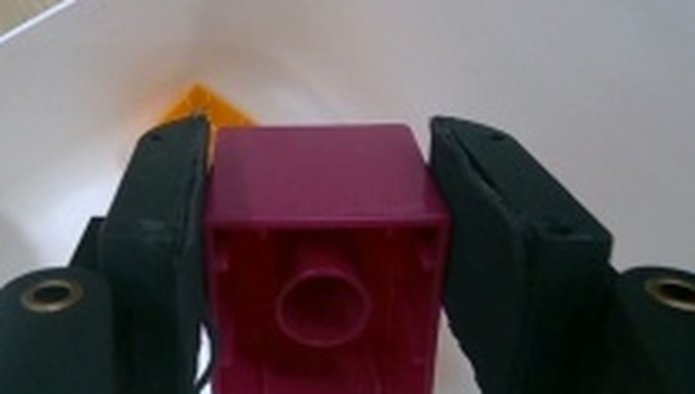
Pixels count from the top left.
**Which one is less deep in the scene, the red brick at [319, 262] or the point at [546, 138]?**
The nearer one is the red brick at [319, 262].

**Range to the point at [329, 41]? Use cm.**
Looks like 23.7 cm.

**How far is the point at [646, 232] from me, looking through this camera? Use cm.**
Its depth is about 18.1 cm.

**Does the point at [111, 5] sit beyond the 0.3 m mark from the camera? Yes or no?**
No.

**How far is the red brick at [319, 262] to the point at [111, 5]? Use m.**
Roughly 0.144 m in a straight line.

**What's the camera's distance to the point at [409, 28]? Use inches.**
It's about 8.1 in away.

